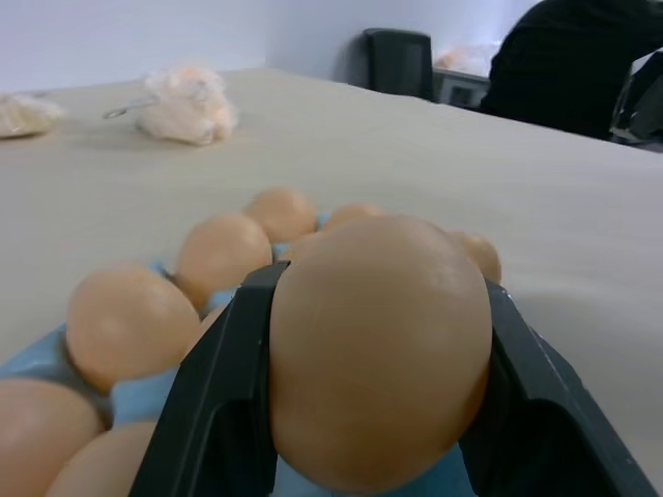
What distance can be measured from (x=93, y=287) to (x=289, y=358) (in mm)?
96

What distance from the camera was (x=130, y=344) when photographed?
0.120 meters

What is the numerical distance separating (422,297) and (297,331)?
0.065 ft

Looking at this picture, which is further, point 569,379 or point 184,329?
point 184,329

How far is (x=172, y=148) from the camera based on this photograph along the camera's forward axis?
42.3 centimetres

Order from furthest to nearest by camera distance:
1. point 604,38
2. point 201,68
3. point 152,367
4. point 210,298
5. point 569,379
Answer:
point 604,38
point 201,68
point 210,298
point 152,367
point 569,379

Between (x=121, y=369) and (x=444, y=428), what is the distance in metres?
0.098

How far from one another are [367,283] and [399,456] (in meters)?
0.027

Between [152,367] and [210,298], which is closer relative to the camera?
[152,367]

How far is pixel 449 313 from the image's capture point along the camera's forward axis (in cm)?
6.2

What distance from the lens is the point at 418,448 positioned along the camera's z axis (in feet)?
0.202

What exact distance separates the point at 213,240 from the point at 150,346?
54 mm

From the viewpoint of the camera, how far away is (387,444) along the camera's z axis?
60 mm

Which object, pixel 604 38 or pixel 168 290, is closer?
pixel 168 290

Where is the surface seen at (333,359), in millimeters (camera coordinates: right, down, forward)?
(0, 16, 60)

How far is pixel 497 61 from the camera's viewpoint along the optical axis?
1.058 meters

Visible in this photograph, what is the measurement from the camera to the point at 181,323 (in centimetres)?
13.0

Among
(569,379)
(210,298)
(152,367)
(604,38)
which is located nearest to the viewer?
(569,379)

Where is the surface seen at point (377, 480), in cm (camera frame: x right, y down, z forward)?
(0.7, 3.6, 6.3)

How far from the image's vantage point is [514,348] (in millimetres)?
64

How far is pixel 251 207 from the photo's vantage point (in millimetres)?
222

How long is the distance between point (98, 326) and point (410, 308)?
0.100 meters

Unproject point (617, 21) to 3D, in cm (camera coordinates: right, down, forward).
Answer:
(60.7, -48.6, 84.8)
